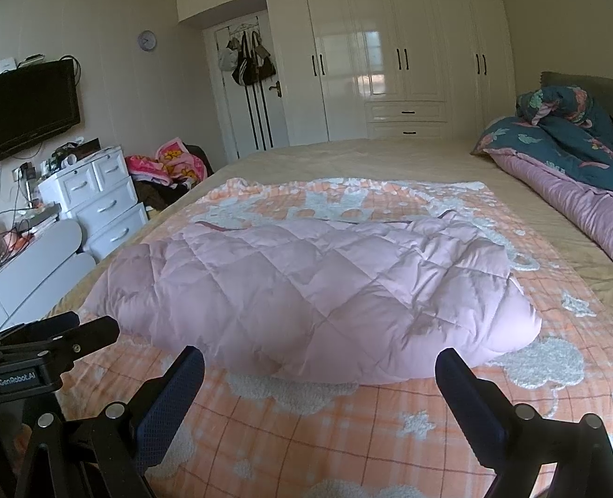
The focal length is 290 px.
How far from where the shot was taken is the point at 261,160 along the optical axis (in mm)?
1539

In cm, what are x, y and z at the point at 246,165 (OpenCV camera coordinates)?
(-32.4, -45.1, 148.2)

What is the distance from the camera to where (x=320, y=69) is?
2345 millimetres

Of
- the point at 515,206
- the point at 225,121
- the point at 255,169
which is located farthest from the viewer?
the point at 225,121

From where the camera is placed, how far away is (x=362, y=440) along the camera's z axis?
22.6cm

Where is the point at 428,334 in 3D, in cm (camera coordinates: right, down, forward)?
(10.7, 7.4, 22.6)

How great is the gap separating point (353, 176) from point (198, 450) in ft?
3.11

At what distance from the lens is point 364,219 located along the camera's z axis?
0.66 metres

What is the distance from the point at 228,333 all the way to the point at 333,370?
112 millimetres

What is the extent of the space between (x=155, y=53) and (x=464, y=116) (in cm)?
301.9

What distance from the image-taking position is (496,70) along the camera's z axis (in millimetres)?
1916

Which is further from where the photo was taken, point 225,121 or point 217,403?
point 225,121

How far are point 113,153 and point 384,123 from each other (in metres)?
2.29

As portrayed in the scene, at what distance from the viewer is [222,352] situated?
10.98 inches

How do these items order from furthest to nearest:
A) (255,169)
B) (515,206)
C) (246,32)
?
(246,32), (255,169), (515,206)

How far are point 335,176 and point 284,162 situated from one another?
0.46m

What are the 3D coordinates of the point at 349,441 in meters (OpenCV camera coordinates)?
(0.039, 0.184, 0.227)

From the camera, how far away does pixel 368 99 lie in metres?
2.41

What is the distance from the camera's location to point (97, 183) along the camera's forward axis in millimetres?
1291

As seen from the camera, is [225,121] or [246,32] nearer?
[246,32]

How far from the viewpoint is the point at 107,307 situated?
1.021 ft

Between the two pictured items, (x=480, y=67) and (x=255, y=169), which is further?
(x=480, y=67)

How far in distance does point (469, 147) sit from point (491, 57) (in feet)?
5.19
